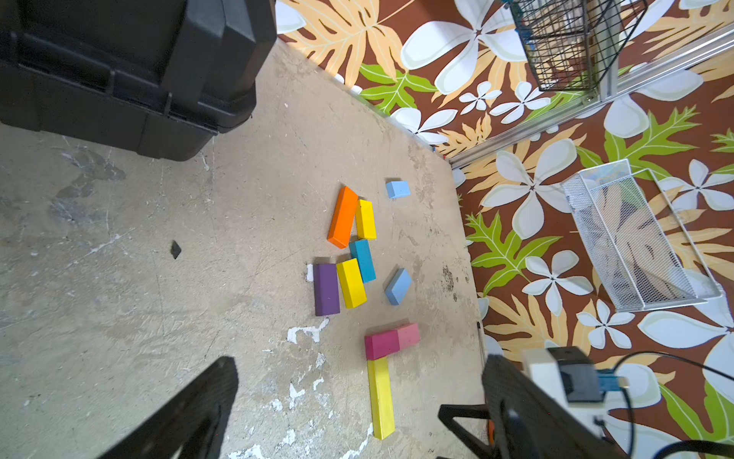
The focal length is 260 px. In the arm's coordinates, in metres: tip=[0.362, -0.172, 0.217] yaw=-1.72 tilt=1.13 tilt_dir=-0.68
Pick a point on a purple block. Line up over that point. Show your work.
Purple block: pixel (325, 271)
Going straight down, the gripper lands at: (195, 360)
Error right in the picture ~ 0.122 m
Error up in the picture ~ 0.093 m
Picture right, in the arm's axes = (cos(yaw), sin(yaw)) = (cos(-1.72), sin(-1.72)) = (-0.149, -0.989)
Picture up, in the arm's axes = (-sin(yaw), cos(yaw)) = (0.989, -0.149)
Move = error right * picture right + error up * picture up = 0.122 * (-0.149, -0.989) + 0.093 * (0.989, -0.149) = (0.074, -0.135) m
New position = tip + move = (0.362, -0.172) + (0.074, -0.135) = (0.436, -0.307) m
Length of the move = sqrt(0.074**2 + (-0.135)**2) = 0.154 m
Lined up already (within 0.02 m)? 0.154 >= 0.02, so no
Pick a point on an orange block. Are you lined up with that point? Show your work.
Orange block: pixel (340, 231)
Going straight down, the gripper lands at: (195, 360)
Error right in the picture ~ 0.143 m
Error up in the picture ~ 0.151 m
Picture right, in the arm's axes = (cos(yaw), sin(yaw)) = (cos(-1.72), sin(-1.72)) = (-0.149, -0.989)
Picture up, in the arm's axes = (-sin(yaw), cos(yaw)) = (0.989, -0.149)
Move = error right * picture right + error up * picture up = 0.143 * (-0.149, -0.989) + 0.151 * (0.989, -0.149) = (0.128, -0.164) m
New position = tip + move = (0.362, -0.172) + (0.128, -0.164) = (0.490, -0.336) m
Length of the move = sqrt(0.128**2 + (-0.164)**2) = 0.208 m
Lined up (within 0.02 m)? 0.208 >= 0.02, so no
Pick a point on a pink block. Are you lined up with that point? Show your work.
Pink block: pixel (380, 345)
Going straight down, the gripper lands at: (195, 360)
Error right in the picture ~ 0.231 m
Error up in the picture ~ 0.013 m
Picture right, in the arm's axes = (cos(yaw), sin(yaw)) = (cos(-1.72), sin(-1.72)) = (-0.149, -0.989)
Picture up, in the arm's axes = (-sin(yaw), cos(yaw)) = (0.989, -0.149)
Move = error right * picture right + error up * picture up = 0.231 * (-0.149, -0.989) + 0.013 * (0.989, -0.149) = (-0.022, -0.230) m
New position = tip + move = (0.362, -0.172) + (-0.022, -0.230) = (0.340, -0.402) m
Length of the move = sqrt((-0.022)**2 + (-0.230)**2) = 0.231 m
Lined up (within 0.02 m)? 0.231 >= 0.02, so no
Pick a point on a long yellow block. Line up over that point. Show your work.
Long yellow block: pixel (365, 214)
Going straight down, the gripper lands at: (195, 360)
Error right in the picture ~ 0.193 m
Error up in the picture ~ 0.195 m
Picture right, in the arm's axes = (cos(yaw), sin(yaw)) = (cos(-1.72), sin(-1.72)) = (-0.149, -0.989)
Picture up, in the arm's axes = (-sin(yaw), cos(yaw)) = (0.989, -0.149)
Move = error right * picture right + error up * picture up = 0.193 * (-0.149, -0.989) + 0.195 * (0.989, -0.149) = (0.164, -0.220) m
New position = tip + move = (0.362, -0.172) + (0.164, -0.220) = (0.526, -0.392) m
Length of the move = sqrt(0.164**2 + (-0.220)**2) = 0.274 m
Lined up already (within 0.02 m)? 0.274 >= 0.02, so no
